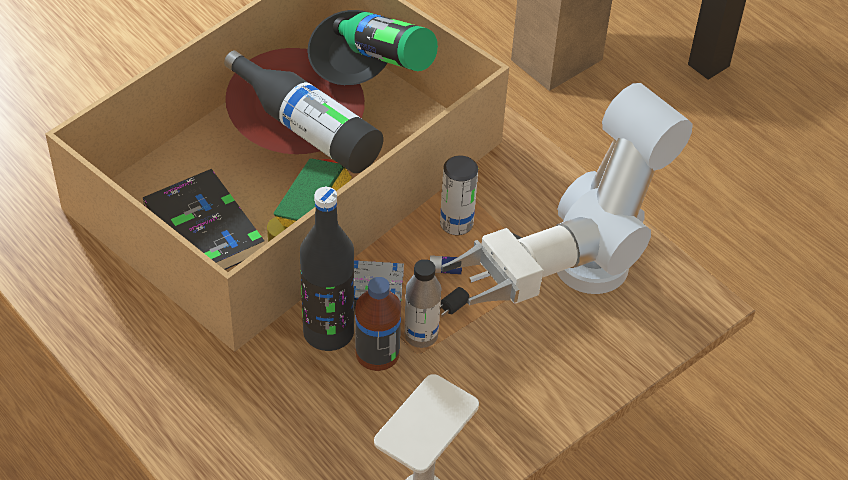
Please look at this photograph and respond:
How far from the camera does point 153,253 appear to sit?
2.278m

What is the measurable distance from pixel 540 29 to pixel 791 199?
2.361 feet

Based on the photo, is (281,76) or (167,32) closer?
(281,76)

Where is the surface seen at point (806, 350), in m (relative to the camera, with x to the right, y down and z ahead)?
(0.826, 0.239, 3.340)

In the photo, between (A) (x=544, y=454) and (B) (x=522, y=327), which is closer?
(A) (x=544, y=454)

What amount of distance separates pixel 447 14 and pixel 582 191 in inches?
71.16

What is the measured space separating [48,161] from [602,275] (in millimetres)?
911

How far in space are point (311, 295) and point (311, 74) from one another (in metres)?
0.494

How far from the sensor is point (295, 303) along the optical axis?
2.332 m

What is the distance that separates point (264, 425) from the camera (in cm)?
219.0

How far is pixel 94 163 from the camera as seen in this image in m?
2.426

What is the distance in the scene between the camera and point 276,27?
102.19 inches

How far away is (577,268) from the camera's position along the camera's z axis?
235.1 cm

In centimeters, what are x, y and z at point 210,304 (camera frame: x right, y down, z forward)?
(-30.8, 9.3, 223.5)

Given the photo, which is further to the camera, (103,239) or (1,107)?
(1,107)

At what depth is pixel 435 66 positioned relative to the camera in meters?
2.564

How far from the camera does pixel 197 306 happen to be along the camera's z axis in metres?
2.274
